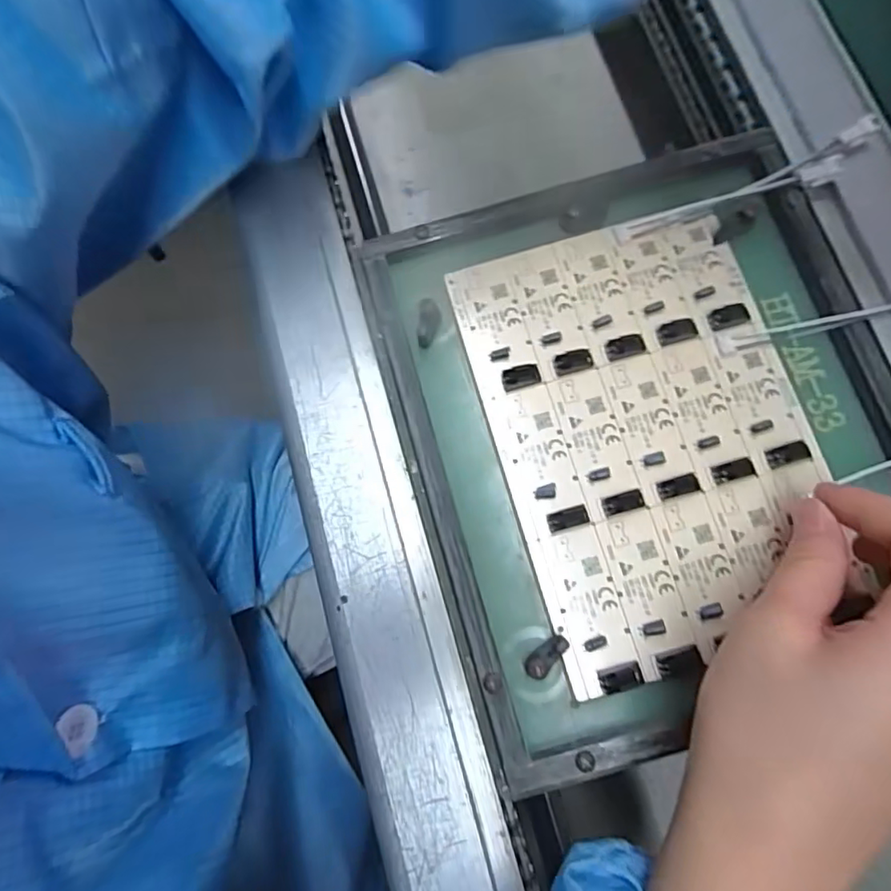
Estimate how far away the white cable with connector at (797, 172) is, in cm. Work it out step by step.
Edge pixels: (620, 241), (880, 127)
Actual size ≈ 13.0 cm
Apparent size = sqrt((880 - 620)^2 + (241 - 127)^2) = 284 px
Focal length ≈ 570 px
Distance = focal length * actual size / apparent size = 570 * 13.0 / 284 = 26.1 cm
